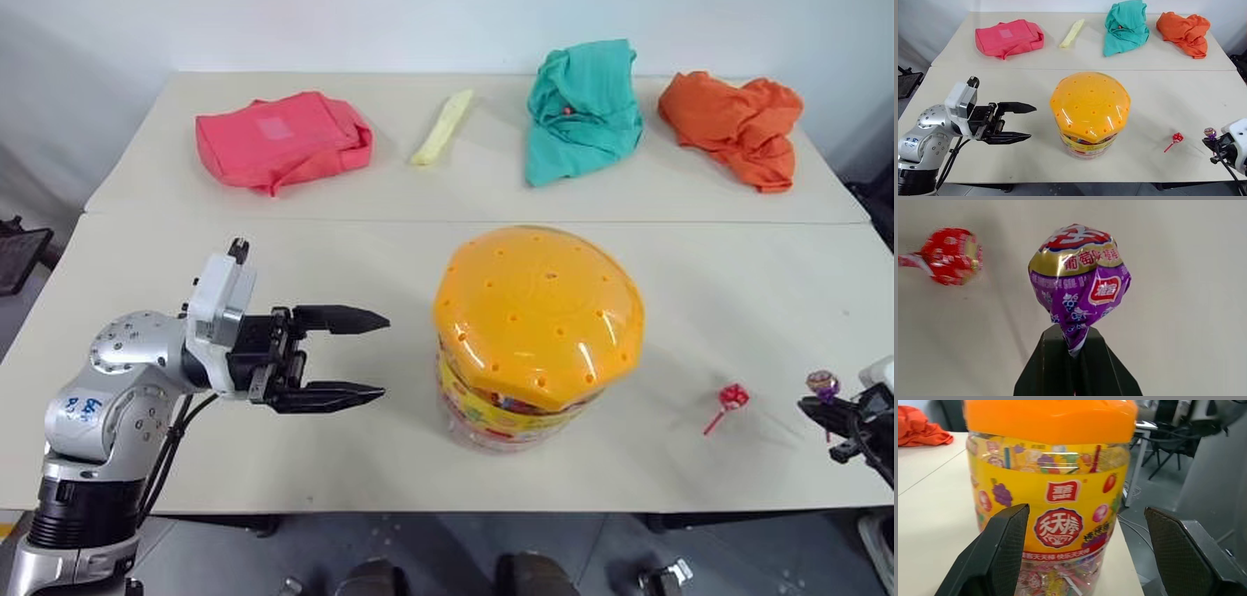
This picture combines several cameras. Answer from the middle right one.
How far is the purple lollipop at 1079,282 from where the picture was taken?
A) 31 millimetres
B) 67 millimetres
B)
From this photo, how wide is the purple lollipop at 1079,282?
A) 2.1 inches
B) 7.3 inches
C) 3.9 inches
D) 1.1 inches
D)
